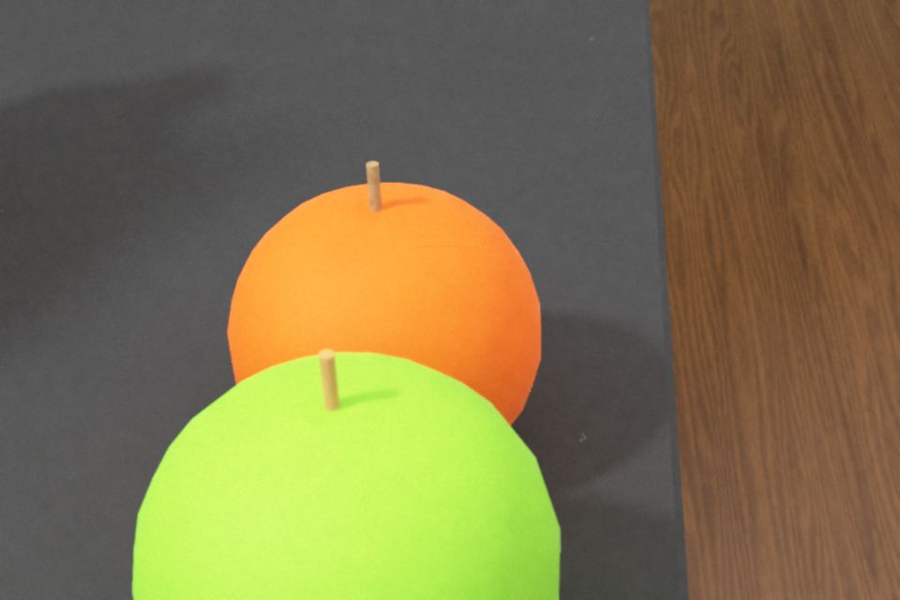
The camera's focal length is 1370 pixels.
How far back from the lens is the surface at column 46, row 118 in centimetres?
45.4 cm.
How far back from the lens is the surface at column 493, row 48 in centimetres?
48.7 cm.
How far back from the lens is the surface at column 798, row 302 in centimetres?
170.3 cm.
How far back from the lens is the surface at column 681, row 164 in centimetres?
200.9 cm.
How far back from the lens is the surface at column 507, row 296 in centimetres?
27.1 cm.
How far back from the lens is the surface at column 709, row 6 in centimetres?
250.1 cm.
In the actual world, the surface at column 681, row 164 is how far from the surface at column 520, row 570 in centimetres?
184.4 cm.
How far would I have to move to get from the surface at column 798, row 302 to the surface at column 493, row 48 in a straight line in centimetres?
128.8 cm.
